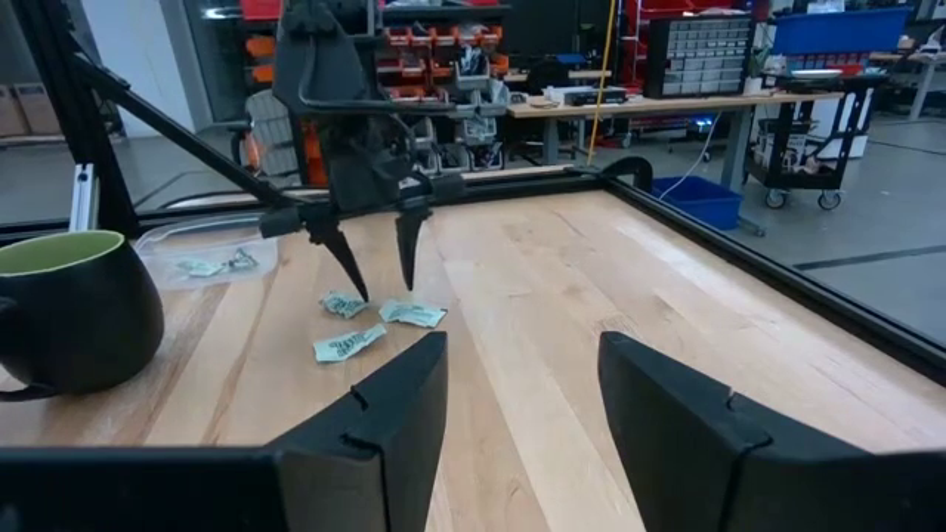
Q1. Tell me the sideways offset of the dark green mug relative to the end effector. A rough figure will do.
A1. Left 28 cm

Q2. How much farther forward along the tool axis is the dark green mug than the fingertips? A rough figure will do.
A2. 20 cm

